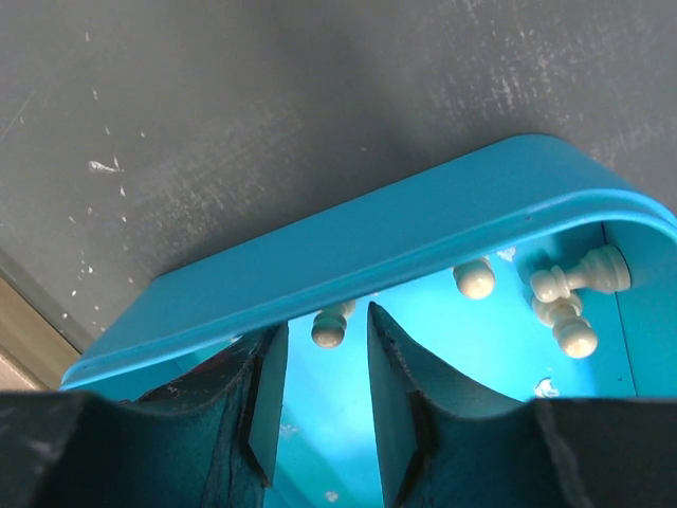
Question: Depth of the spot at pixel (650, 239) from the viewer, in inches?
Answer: 4.1 inches

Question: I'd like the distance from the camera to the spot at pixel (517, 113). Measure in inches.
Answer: 5.0 inches

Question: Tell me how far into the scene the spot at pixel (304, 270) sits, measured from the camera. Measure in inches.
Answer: 4.5 inches

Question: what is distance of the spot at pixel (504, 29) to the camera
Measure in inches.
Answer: 4.6 inches

